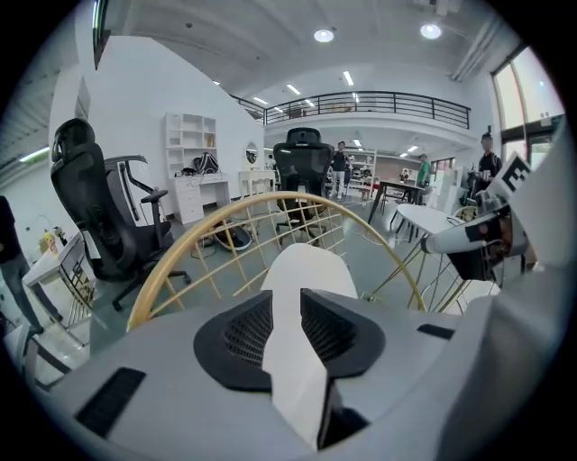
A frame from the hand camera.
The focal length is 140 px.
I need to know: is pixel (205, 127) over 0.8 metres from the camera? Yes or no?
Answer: yes
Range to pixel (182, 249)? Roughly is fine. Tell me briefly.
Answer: Along the camera's viewing axis, pixel (182, 249) is 0.1 metres out.
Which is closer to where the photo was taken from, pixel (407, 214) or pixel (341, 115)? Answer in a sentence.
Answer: When pixel (407, 214) and pixel (341, 115) are compared by distance to the camera, the closer is pixel (407, 214).
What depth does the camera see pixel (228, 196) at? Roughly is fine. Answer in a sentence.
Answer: Judging by eye, pixel (228, 196) is 2.5 metres from the camera.
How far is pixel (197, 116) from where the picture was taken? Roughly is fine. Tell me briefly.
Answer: The picture puts pixel (197, 116) at a depth of 1.8 metres.
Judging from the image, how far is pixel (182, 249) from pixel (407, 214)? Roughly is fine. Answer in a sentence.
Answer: A straight line from pixel (182, 249) to pixel (407, 214) would be 0.6 metres long.
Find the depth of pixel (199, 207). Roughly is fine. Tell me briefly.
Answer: The range from the camera to pixel (199, 207) is 2.0 metres.
